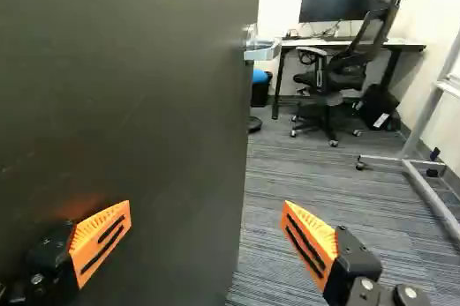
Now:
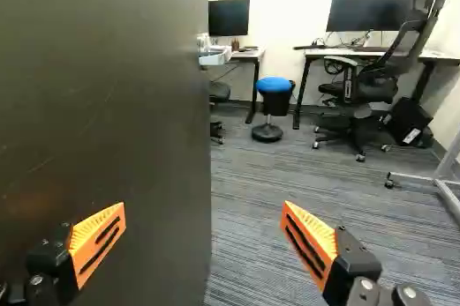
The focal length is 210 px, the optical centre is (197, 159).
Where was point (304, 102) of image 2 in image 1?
[281, 93]
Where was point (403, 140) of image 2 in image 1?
[374, 125]
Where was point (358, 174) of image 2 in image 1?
[331, 158]
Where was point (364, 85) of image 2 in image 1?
[334, 73]
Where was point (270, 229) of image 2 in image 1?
[252, 216]
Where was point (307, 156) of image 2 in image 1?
[285, 144]
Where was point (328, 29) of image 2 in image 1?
[301, 20]
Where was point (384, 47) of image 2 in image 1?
[353, 36]
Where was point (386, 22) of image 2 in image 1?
[354, 12]
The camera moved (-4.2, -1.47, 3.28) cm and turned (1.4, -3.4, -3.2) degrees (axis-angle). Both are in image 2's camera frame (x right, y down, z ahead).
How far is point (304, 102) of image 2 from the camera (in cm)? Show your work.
Same point in image 1: (281, 93)
Lens distortion: small
With the camera's turn undone = (281, 93) rotated by (-1.4, 3.4, 3.2) degrees = (299, 102)
Parallax in x = 299 - 304 = -5 px, too small to triangulate
Depth ≈ 270.7 cm
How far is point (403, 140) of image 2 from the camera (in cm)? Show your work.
Same point in image 1: (374, 125)
Lens distortion: small
With the camera's turn undone = (374, 125) rotated by (-1.4, 3.4, 3.2) degrees = (397, 139)
Parallax in x = 397 - 403 = -6 px, too small to triangulate
Depth ≈ 191.7 cm
